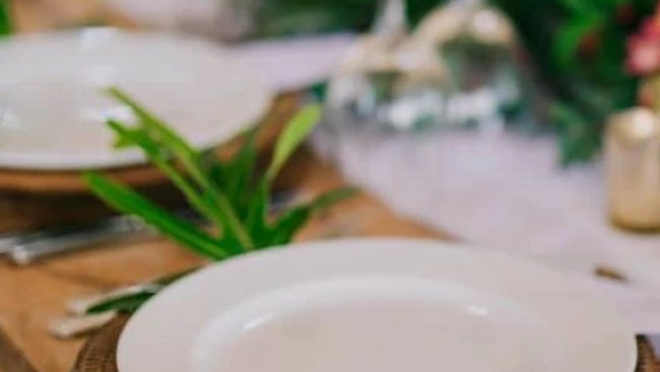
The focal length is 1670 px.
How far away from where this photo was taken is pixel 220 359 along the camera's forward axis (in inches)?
39.1

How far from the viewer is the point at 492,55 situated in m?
1.46

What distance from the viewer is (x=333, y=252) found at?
1.12 m

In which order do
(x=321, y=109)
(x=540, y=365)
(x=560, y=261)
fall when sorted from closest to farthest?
(x=540, y=365) → (x=560, y=261) → (x=321, y=109)

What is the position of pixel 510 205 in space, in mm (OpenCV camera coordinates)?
(145, 16, 1340)

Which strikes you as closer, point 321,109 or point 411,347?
point 411,347

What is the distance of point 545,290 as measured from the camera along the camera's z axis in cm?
105

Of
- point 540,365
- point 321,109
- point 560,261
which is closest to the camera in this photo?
point 540,365

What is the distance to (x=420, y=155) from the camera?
4.66ft

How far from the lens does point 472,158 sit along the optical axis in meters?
1.45

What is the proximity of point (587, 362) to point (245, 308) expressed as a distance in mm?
224

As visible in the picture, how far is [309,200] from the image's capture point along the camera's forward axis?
1.33 meters

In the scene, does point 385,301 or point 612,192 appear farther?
point 612,192

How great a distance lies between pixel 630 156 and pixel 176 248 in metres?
0.35

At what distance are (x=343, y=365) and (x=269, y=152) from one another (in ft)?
1.41

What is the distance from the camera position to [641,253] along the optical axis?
1225 millimetres

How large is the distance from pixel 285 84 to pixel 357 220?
37cm

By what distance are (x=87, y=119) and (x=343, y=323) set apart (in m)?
0.51

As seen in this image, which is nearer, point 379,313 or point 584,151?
point 379,313

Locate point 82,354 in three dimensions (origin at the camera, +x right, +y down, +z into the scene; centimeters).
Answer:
(-15, 10, 100)

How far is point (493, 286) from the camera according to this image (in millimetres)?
1067

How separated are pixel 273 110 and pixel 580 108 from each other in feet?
0.87

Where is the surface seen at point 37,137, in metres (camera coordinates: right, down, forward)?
(-0.25, -0.04, 1.44)
